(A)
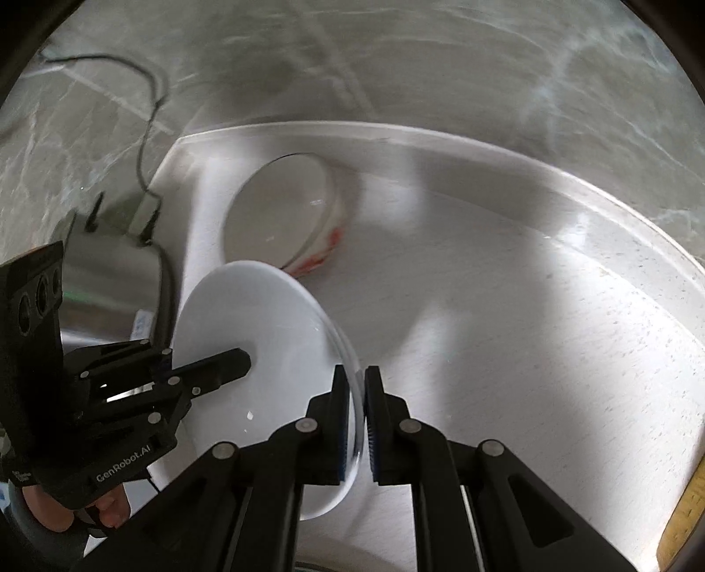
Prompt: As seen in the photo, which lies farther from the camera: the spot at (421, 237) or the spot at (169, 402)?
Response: The spot at (421, 237)

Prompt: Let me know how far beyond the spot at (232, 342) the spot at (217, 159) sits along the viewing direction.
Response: 19.4 cm

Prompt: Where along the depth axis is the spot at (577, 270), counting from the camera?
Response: 13.2 cm

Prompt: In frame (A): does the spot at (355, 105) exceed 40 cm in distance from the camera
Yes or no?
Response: No

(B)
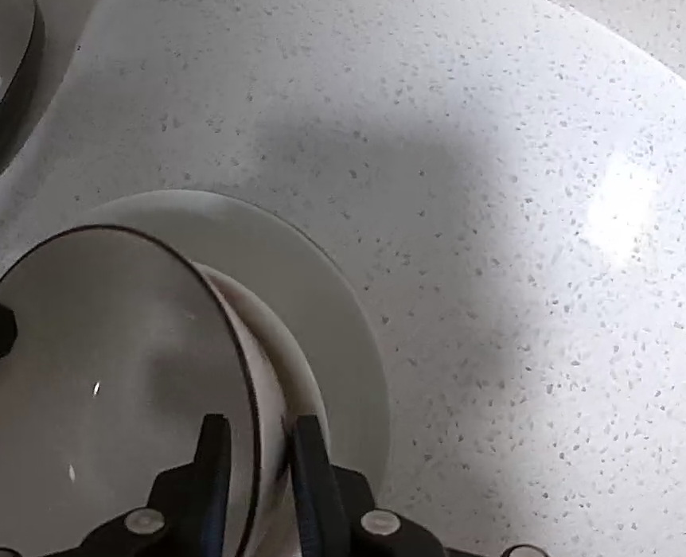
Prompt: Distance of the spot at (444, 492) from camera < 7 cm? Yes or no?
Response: No

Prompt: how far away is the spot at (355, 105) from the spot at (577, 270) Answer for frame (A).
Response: 19.7 cm

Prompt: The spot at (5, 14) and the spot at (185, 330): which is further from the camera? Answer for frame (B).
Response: The spot at (5, 14)

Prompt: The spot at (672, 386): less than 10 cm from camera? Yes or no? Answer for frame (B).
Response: No

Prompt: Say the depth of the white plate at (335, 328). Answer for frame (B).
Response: 18.9 cm

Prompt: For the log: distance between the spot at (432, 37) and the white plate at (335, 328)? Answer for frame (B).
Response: 16.1 cm

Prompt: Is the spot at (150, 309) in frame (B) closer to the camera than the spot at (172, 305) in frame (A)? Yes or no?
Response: Yes

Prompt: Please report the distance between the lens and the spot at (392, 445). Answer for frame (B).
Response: 17.8 cm

